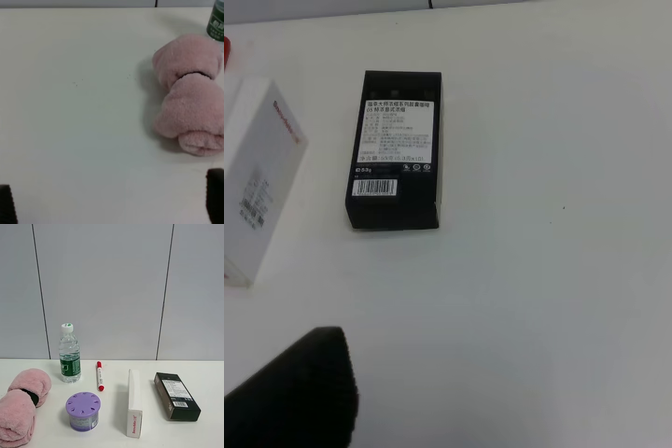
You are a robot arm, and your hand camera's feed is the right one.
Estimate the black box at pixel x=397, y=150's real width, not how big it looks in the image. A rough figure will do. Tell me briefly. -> About 68 mm.
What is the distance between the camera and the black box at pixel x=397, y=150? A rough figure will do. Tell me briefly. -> Somewhere near 454 mm.
